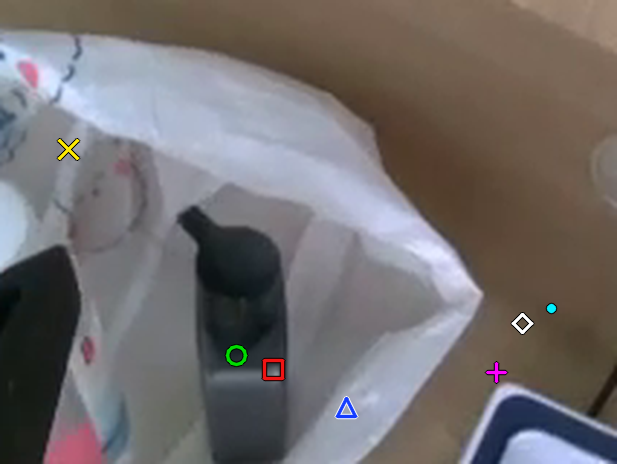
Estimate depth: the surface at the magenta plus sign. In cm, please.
47.0 cm.
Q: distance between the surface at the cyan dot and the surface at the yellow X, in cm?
26.3 cm.
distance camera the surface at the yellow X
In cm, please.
49.8 cm.
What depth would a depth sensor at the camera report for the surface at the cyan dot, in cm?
49.5 cm.
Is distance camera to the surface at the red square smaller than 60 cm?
Yep.
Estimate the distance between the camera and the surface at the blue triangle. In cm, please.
39.2 cm.
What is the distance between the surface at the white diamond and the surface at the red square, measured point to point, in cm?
18.1 cm.
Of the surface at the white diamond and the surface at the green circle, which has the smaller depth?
The surface at the green circle.
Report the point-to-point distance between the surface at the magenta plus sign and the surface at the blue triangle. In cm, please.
11.1 cm.
